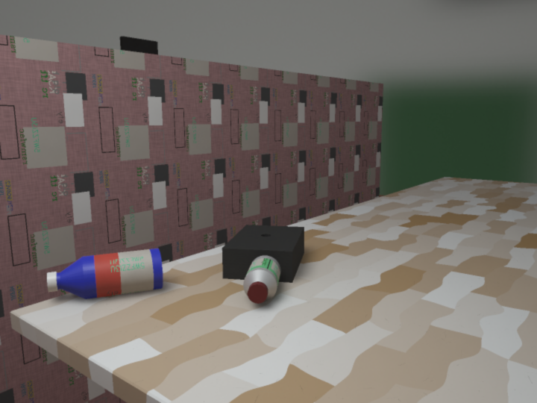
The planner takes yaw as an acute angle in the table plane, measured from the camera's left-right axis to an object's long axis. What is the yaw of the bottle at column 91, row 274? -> about 22 degrees
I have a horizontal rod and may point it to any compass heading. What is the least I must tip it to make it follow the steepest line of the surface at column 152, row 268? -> about 69 degrees
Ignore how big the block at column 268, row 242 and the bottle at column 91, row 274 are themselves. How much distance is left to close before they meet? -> about 11.0 centimetres
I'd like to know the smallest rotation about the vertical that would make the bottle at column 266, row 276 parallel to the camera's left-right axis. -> about 84 degrees
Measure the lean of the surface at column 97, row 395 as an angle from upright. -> about 0 degrees
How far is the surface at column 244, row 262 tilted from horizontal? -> about 90 degrees
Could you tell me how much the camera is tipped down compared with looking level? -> about 10 degrees
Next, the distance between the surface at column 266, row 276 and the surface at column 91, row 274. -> about 27.1 centimetres
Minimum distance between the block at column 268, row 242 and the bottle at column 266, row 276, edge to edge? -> about 1.6 centimetres
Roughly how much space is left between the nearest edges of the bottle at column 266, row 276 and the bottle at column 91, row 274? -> about 13.5 centimetres
